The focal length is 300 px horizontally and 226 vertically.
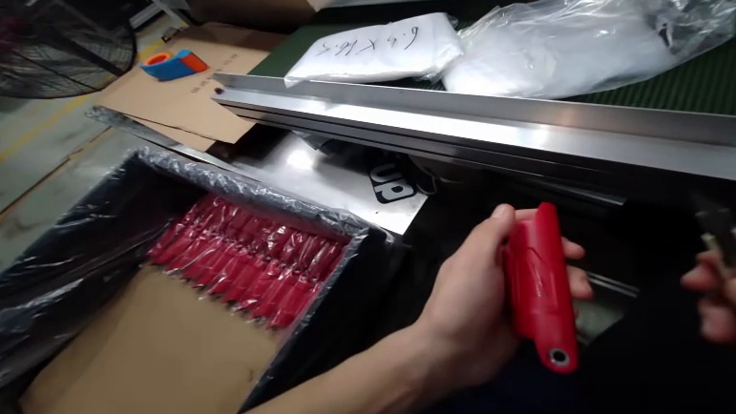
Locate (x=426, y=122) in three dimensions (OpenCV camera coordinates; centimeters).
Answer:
(6.6, -12.6, 32.6)

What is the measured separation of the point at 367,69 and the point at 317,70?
68mm

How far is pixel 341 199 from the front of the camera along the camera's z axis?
63.6cm

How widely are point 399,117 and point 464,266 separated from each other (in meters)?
0.255

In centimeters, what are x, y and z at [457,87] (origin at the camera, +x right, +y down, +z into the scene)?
(9.9, -17.8, 31.3)

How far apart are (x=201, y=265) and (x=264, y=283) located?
14.8 cm

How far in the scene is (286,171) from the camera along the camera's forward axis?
0.716m

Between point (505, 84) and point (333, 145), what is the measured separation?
46.7 cm

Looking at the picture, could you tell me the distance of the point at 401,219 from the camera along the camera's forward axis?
1.876 ft

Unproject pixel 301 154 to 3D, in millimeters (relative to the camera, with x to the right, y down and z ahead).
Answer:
(-150, -163, 718)

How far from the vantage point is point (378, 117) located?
0.365 m

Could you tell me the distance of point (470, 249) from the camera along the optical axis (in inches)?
7.02

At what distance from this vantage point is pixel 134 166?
591 mm

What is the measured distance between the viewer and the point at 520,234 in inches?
7.92

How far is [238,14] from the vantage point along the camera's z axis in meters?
0.827

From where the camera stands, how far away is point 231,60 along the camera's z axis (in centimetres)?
82.6

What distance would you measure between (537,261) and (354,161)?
52.8 cm
